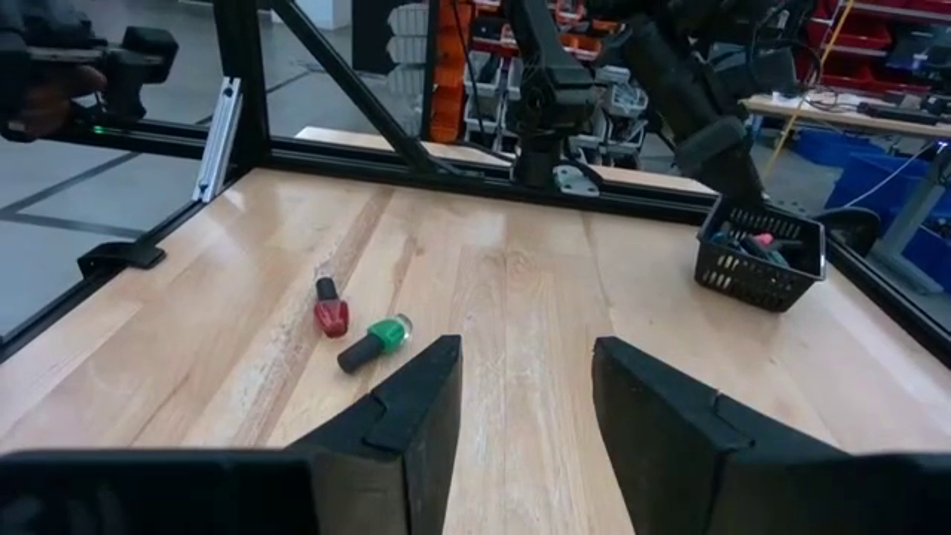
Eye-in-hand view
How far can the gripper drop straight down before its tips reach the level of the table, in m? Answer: I'd estimate 0.178 m.
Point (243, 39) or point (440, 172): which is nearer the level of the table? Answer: It's point (440, 172).
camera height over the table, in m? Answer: It's 0.251 m up.
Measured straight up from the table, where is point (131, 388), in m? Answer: Its height is 0.000 m.
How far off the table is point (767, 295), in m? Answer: It's 0.018 m up.
